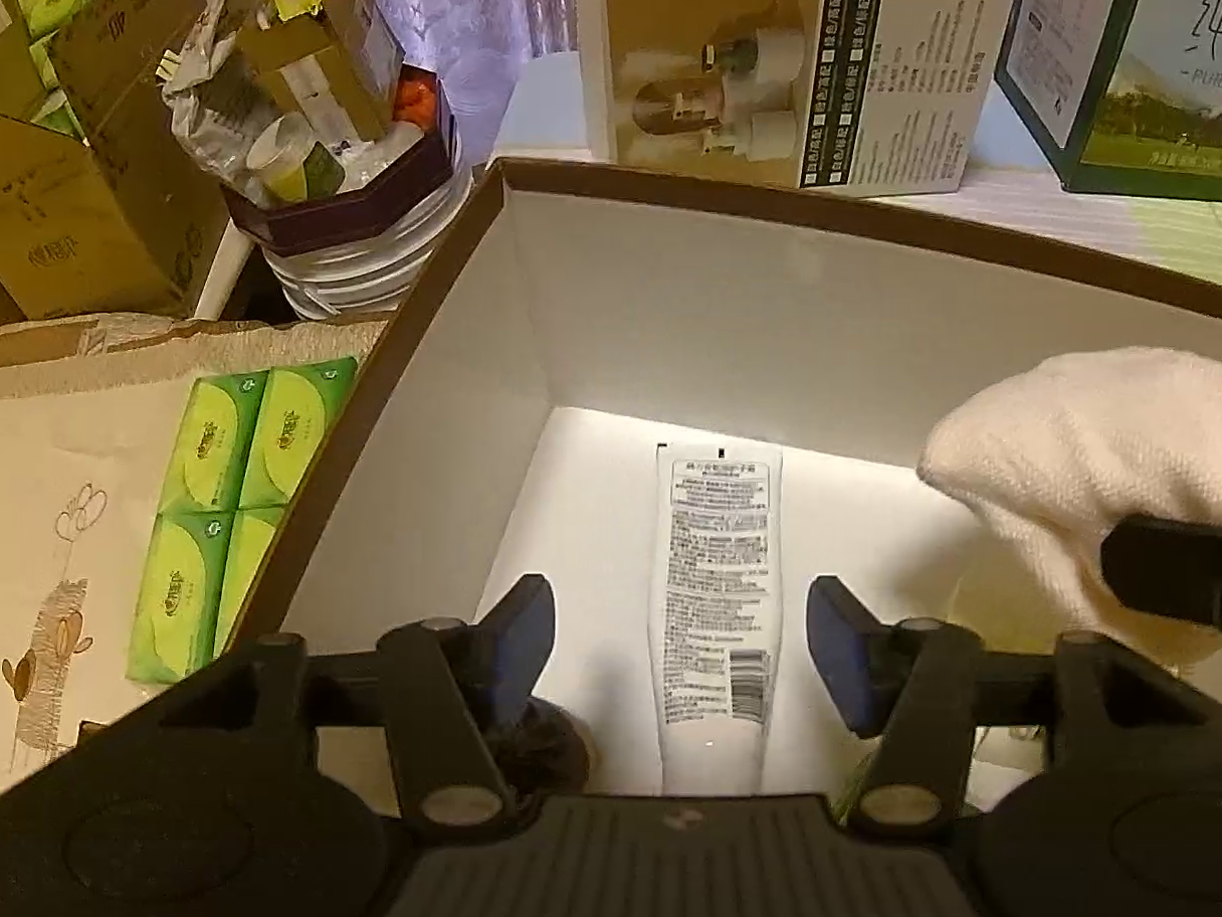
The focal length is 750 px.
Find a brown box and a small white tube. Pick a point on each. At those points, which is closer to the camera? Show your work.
Brown box: at (331, 67), depth ≈ 67.0 cm
Small white tube: at (716, 558), depth ≈ 25.1 cm
Comparison: 25.1 < 67.0
Closer to the camera: small white tube
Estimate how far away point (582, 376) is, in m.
0.27
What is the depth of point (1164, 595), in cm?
11.4
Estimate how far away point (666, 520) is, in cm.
26.0
